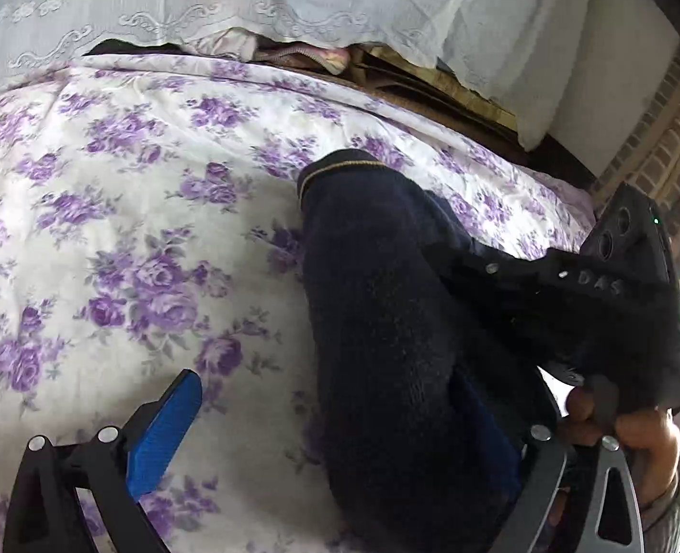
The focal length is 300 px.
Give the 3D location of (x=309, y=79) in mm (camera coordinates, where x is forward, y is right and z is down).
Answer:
(266, -30, -214)

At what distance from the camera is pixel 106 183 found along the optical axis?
148mm

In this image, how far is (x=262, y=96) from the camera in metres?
0.244

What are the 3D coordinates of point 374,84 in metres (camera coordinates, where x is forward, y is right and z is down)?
(0.441, 0.067, -0.342)

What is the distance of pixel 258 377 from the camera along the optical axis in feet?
0.379

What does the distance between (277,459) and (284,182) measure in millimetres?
178

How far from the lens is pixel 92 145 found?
158mm

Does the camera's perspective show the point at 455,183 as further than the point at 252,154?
Yes

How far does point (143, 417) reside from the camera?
0.230 ft

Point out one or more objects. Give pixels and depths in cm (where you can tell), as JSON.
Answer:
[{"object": "floral bed", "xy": [86, 216], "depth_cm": 12.9}, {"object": "navy sweater", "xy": [388, 360]}]

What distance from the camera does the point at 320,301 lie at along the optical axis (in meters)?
0.128

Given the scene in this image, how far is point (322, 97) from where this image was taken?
0.270m

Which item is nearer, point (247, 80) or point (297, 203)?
point (297, 203)

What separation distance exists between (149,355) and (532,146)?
2.861 feet

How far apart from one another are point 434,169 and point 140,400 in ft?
1.029

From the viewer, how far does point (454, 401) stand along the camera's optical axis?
95 millimetres

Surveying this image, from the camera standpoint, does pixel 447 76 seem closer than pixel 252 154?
No

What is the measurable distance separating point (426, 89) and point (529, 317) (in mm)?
531
